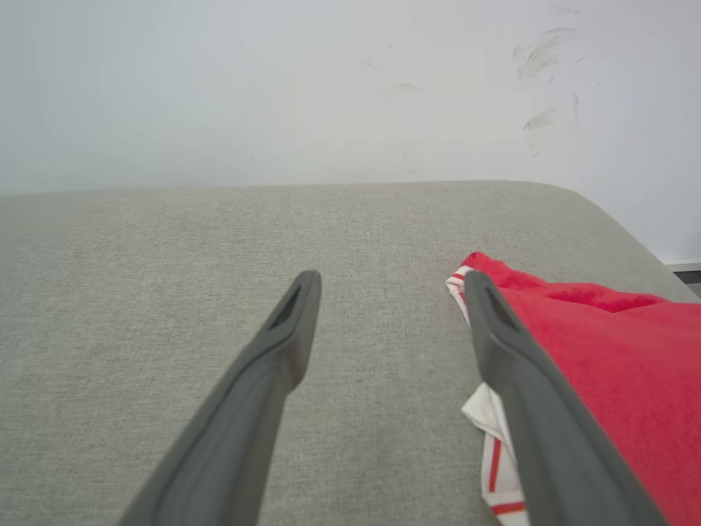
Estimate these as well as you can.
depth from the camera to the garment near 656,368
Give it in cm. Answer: 16.2 cm.
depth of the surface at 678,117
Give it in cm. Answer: 51.3 cm.
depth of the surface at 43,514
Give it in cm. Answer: 15.8 cm.
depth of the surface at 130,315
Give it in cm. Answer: 24.3 cm.
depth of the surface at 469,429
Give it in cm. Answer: 17.8 cm.
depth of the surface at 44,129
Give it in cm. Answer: 53.3 cm.
